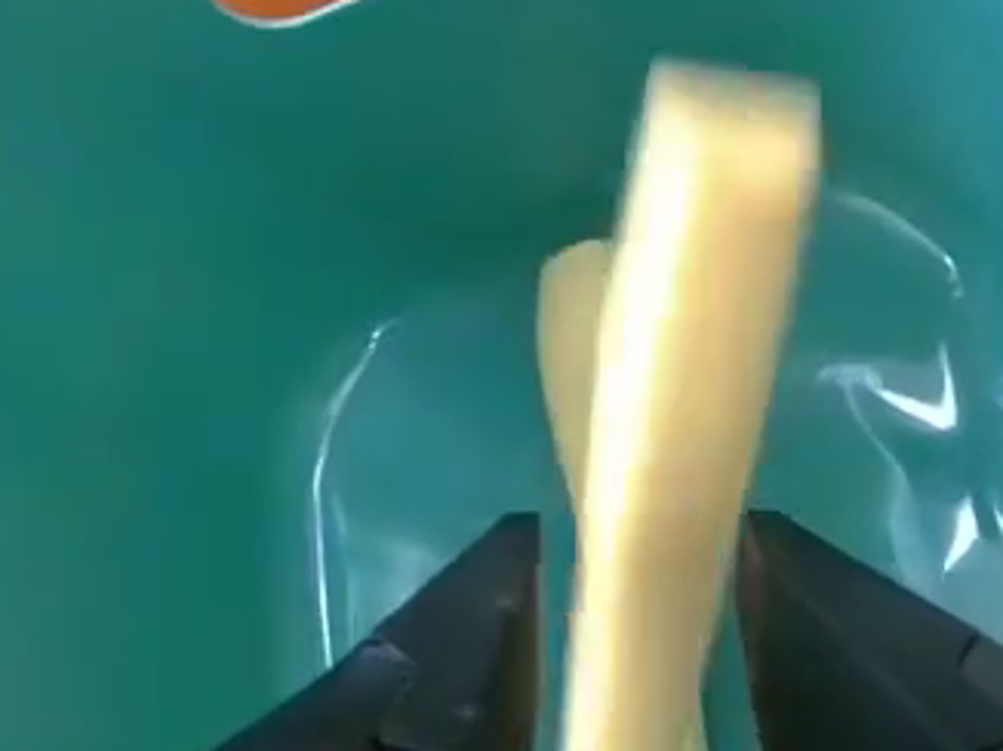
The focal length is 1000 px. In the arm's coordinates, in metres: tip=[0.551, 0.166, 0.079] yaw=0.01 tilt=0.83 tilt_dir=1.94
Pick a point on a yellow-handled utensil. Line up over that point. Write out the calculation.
Yellow-handled utensil: at (663, 441)
Spot straight below the gripper: (649, 560)
Gap right in the image ≈ 0.006 m
Gap up in the image ≈ 0.009 m
Image right, in the arm's axes = (cos(yaw), sin(yaw)) = (cos(0.01), sin(0.01)) = (1.000, 0.010)
Image up, in the arm's axes = (-sin(yaw), cos(yaw)) = (-0.010, 1.000)
Move = gap right * image right + gap up * image up = 0.006 * (1.000, 0.010) + 0.009 * (-0.010, 1.000) = (0.006, 0.009) m
Goal = tip + move = (0.551, 0.166) + (0.006, 0.009) = (0.557, 0.175) m
Length of the move = sqrt(0.006^2 + 0.009^2) = 0.011 m
Lined up to begin with (within 0.02 m)? 0.011 < 0.02, so yes
